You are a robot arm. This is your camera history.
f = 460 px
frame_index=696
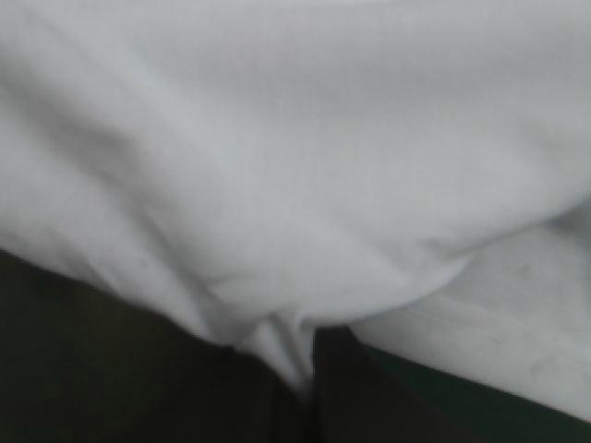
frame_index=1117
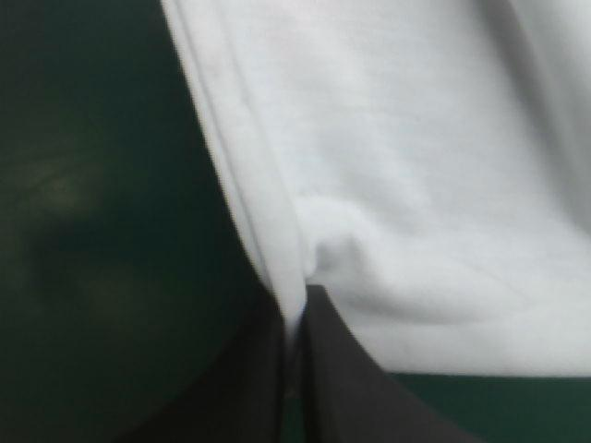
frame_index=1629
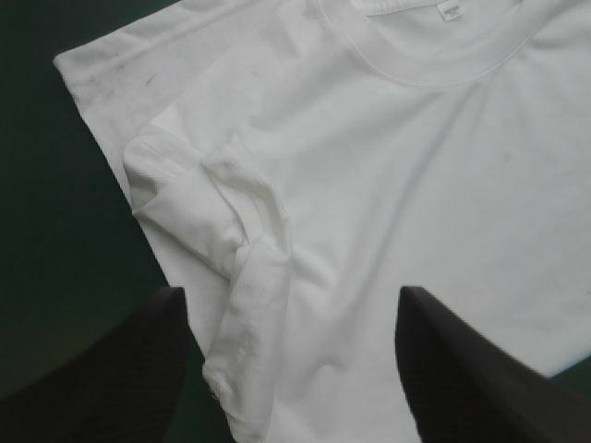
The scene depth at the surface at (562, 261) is 31.6 cm.
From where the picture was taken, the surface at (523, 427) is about 6.1 cm away.
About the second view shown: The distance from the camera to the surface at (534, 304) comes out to 13.0 cm.
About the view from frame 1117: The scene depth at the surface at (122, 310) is 11.8 cm.
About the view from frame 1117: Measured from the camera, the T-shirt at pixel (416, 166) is 12.8 cm away.
